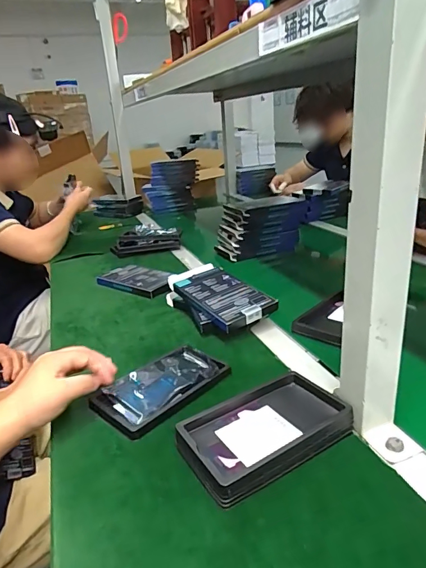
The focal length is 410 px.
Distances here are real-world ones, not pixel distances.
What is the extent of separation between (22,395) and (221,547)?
233mm

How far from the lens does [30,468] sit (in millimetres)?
716

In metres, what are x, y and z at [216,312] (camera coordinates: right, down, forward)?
(0.005, 0.043, 0.610)

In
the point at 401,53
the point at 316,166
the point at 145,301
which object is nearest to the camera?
the point at 401,53

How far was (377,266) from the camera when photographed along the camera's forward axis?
1.139 feet

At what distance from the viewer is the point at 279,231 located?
1.000 m

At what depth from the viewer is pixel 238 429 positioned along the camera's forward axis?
1.360 ft

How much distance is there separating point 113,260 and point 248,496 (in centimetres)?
75.9

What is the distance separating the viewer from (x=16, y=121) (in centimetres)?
113.9

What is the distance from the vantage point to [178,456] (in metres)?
0.402

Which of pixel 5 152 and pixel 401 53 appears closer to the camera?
pixel 401 53

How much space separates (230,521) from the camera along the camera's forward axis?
338mm

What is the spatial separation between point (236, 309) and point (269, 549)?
1.111ft

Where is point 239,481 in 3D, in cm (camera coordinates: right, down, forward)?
(2.3, 16.7, 34.5)

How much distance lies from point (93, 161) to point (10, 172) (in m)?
1.370

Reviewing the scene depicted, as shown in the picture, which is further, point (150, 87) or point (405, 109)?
point (150, 87)

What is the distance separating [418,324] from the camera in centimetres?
81.4

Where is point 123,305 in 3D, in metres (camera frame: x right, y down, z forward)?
(-0.168, 0.041, 0.767)

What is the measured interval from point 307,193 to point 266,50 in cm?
78.7

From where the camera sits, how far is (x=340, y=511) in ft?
1.114

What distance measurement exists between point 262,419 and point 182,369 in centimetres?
14.0

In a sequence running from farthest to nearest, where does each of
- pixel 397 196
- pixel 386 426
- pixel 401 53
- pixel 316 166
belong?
pixel 316 166 → pixel 386 426 → pixel 397 196 → pixel 401 53
